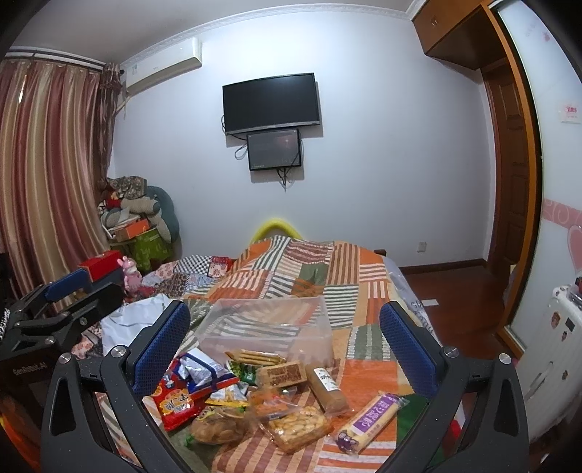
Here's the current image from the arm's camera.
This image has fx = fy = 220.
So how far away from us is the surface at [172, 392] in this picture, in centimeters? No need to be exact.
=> 27 cm.
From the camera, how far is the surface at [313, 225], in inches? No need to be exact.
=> 71 in.
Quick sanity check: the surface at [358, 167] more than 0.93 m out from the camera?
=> Yes.
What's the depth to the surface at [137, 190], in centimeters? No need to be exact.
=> 172 cm.
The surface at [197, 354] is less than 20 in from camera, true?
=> Yes.
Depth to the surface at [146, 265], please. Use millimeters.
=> 1529 mm.
